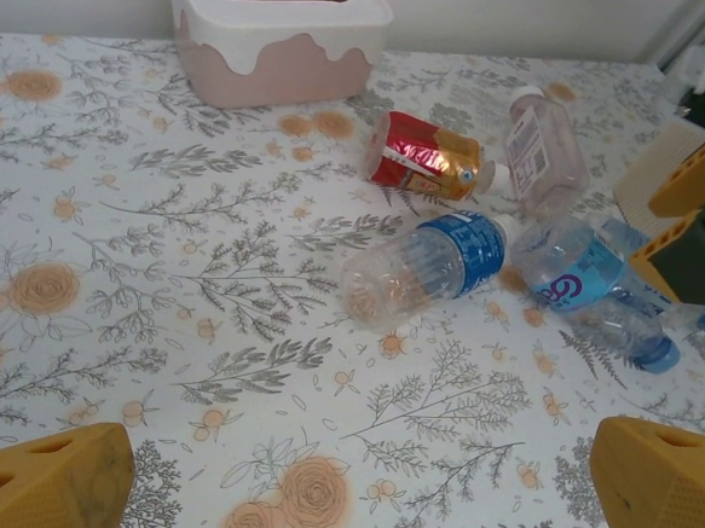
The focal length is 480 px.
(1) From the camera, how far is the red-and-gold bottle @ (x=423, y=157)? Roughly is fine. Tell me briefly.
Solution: Somewhere near 41 centimeters.
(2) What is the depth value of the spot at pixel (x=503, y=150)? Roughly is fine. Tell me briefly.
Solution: The spot at pixel (x=503, y=150) sits about 54 centimeters away.
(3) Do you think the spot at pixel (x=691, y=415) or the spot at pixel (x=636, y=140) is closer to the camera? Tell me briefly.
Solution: I'd say the spot at pixel (x=691, y=415).
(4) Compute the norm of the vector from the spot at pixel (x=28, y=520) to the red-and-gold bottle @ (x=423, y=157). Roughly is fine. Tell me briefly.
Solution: Straight line: 38 centimeters.
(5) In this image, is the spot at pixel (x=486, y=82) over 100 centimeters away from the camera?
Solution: No.
